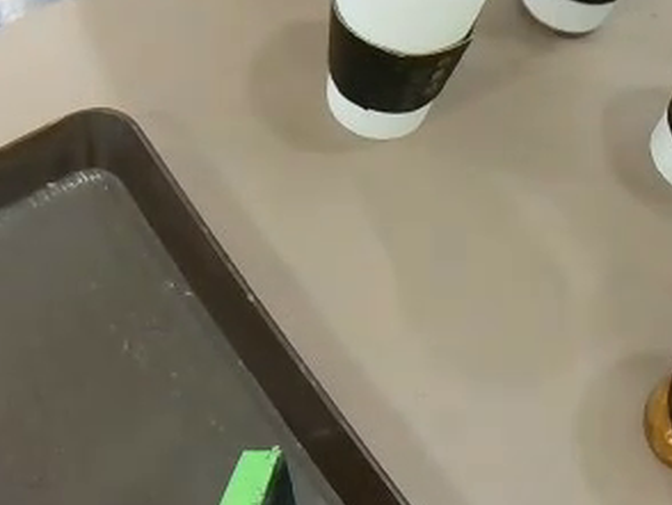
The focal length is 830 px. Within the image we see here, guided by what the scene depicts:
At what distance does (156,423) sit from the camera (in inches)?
15.11

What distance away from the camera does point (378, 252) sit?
0.440 metres

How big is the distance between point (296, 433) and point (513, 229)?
0.168m

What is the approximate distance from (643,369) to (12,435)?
1.077ft

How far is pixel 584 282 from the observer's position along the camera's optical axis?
44.7cm

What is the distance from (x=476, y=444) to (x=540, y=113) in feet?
0.686

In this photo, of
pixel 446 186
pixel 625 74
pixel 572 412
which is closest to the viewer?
pixel 572 412

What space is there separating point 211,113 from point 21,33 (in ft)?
0.441

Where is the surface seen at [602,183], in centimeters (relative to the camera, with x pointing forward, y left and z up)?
(47.6, -15.8, 4.0)

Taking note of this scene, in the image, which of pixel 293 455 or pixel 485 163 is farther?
pixel 485 163

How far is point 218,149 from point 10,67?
0.458 feet

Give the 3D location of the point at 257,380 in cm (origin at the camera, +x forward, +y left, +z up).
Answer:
(39.8, 3.8, -6.2)

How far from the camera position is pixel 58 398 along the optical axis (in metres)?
0.382

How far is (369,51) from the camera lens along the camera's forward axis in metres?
0.396

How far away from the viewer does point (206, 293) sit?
0.408 metres

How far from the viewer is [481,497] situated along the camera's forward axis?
0.392 metres

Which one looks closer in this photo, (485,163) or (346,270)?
(346,270)

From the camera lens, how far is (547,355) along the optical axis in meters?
0.427

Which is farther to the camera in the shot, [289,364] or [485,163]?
[485,163]

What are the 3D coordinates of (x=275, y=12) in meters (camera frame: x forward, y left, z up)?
(0.498, 0.039, 0.148)

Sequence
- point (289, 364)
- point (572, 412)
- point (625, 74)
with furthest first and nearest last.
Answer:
point (625, 74)
point (572, 412)
point (289, 364)

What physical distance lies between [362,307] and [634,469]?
0.167m

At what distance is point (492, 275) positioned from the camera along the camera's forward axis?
1.453ft
